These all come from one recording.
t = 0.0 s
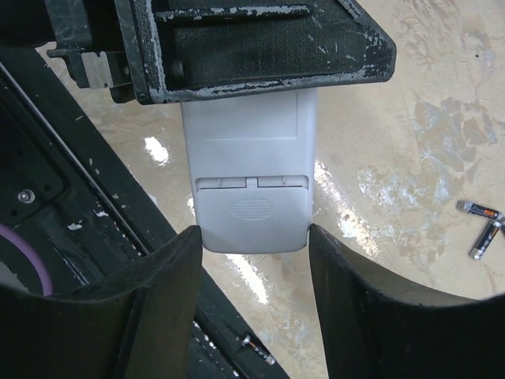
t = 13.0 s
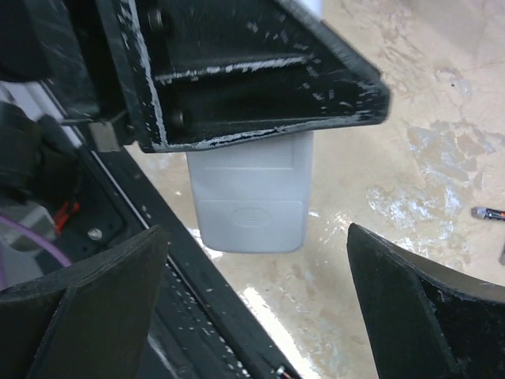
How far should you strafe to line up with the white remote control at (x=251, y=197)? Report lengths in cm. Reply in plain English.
The off-center distance of the white remote control at (x=251, y=197) from the gripper centerline is 0.2 cm to the left.
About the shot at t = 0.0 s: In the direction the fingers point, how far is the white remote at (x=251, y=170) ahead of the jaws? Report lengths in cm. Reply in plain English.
Looking down the gripper's axis, the fingertips are behind the white remote at (x=251, y=170) by 0.8 cm.
